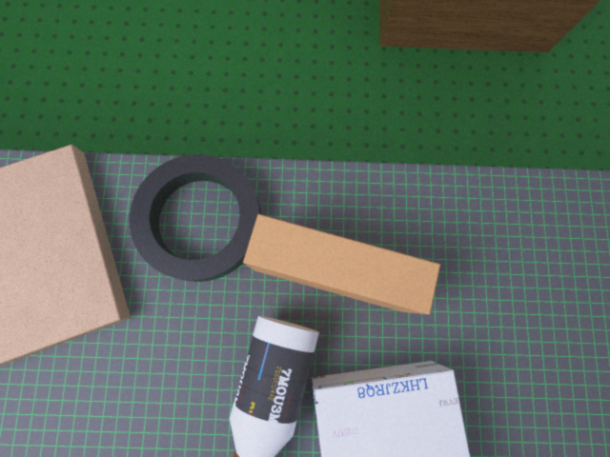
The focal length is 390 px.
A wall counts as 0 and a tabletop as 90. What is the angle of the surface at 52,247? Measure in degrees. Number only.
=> 90
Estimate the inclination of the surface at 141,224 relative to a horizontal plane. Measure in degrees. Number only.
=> 0
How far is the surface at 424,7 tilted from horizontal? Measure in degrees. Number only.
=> 90
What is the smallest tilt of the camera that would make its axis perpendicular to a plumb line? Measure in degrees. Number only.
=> 79
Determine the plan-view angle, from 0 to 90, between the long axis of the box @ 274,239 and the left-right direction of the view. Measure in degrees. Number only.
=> 15
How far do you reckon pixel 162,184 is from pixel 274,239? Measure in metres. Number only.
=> 0.125
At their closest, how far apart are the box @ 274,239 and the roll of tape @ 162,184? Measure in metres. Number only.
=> 0.005
